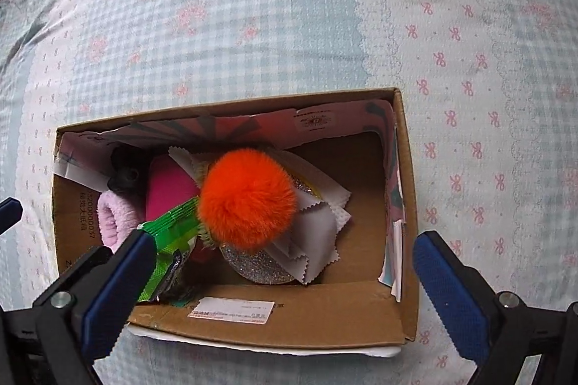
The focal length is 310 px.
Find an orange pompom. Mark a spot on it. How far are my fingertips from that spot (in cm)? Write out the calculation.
Where the fingertips would meet: pixel (284, 232), depth ≈ 12.9 cm
Orange pompom: pixel (246, 199), depth ≈ 20.3 cm
Forward = object depth - fingertip depth = 20.3 - 12.9 = 7.4 cm
Right of the fingertips ≈ -2.5 cm
Down from the fingertips ≈ -0.2 cm
Straight-line distance = √(forward² + right² + down²) = √(7.4² + (-2.5)² + (-0.2)²) = 7.8 cm
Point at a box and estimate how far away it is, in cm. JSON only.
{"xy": [343, 309], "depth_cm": 20.4}
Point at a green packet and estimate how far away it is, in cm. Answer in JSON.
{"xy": [174, 233], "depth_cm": 22.0}
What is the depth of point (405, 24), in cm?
28.0
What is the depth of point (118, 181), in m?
0.28
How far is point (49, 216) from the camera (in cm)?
36.9
